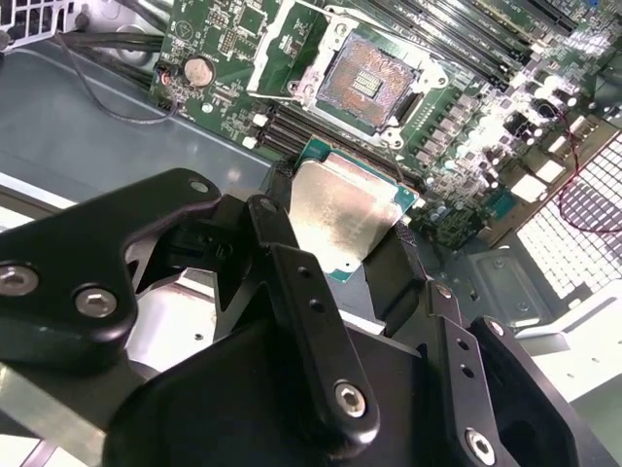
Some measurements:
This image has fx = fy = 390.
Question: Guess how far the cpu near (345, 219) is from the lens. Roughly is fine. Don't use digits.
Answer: fifteen centimetres

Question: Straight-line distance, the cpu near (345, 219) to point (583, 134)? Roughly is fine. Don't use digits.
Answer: twenty-four centimetres

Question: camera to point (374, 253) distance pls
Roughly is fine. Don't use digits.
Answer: sixteen centimetres

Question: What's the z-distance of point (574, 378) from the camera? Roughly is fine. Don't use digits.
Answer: fifty-two centimetres

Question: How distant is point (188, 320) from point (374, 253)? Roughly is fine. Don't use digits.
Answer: thirty-four centimetres

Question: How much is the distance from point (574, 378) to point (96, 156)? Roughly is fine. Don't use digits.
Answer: sixty-three centimetres

